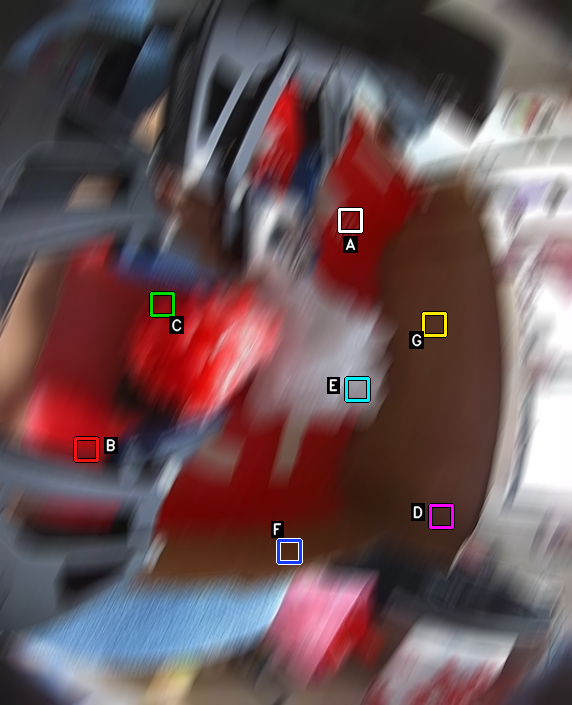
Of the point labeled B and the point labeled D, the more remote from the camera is the point labeled D.
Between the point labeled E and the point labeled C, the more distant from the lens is the point labeled E.
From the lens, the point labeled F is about 12.5 centimetres away.
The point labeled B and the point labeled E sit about 14.8 centimetres from each other.
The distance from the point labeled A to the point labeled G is 13.8 centimetres.
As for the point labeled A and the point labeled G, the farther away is the point labeled A.
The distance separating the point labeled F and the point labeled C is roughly 14.4 centimetres.
